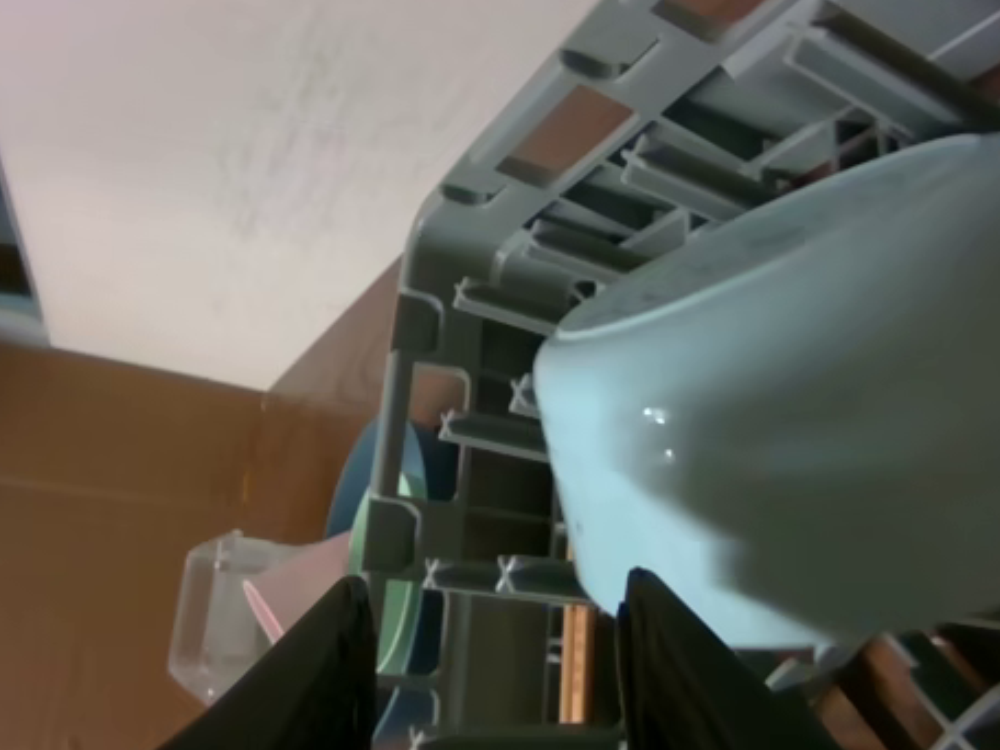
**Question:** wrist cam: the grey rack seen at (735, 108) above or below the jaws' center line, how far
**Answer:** 5.2 centimeters up

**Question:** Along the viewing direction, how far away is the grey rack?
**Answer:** About 24.1 centimeters

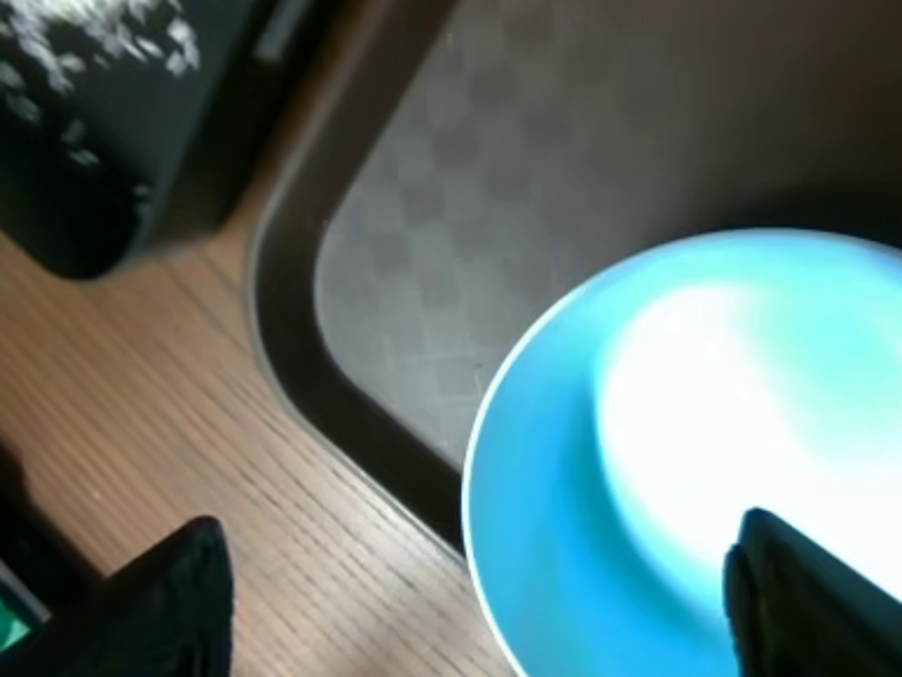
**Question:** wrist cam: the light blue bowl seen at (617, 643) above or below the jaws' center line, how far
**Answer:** 7.6 centimeters down

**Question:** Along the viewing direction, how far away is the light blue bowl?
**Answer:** About 17.8 centimeters

